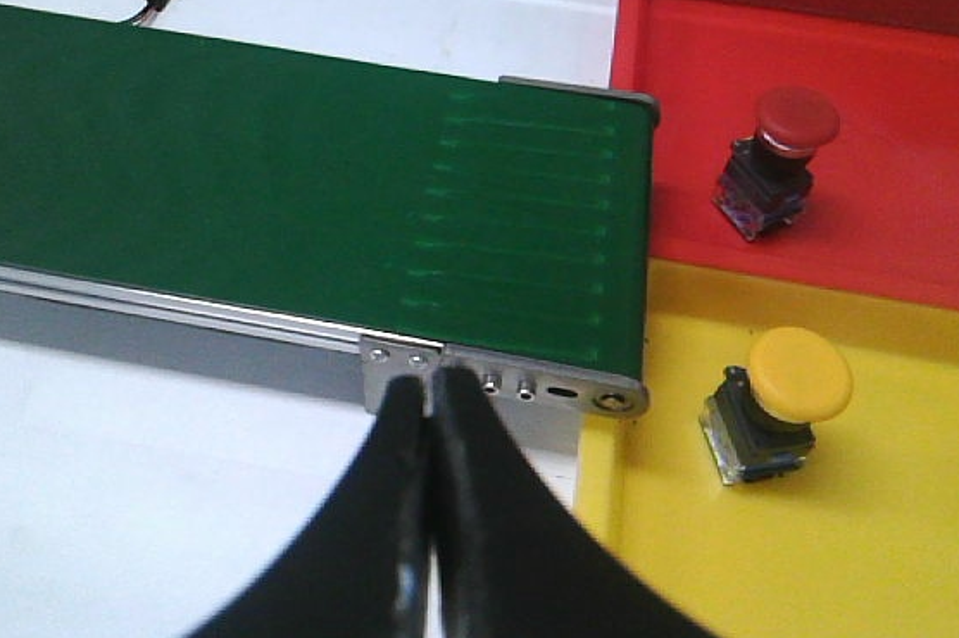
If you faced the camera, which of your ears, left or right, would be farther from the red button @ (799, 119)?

right

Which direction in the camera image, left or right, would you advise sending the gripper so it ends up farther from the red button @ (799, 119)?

left

